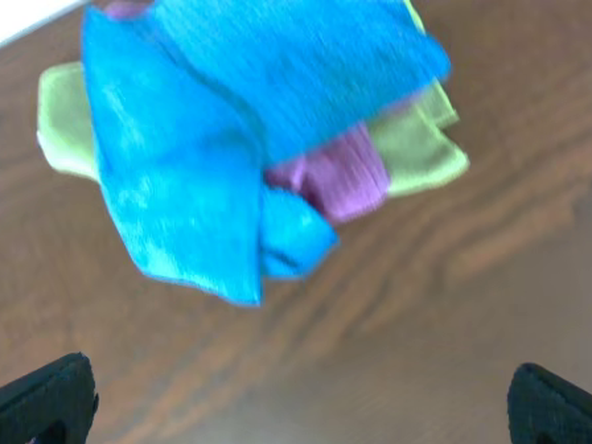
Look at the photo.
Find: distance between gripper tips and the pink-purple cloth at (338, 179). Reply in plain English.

Roughly 6.8 inches.

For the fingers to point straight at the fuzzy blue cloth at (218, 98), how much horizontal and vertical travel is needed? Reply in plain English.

I'd say 1.9 inches left and 1.6 inches up.

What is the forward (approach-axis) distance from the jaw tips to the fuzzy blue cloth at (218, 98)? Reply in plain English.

7.4 inches.

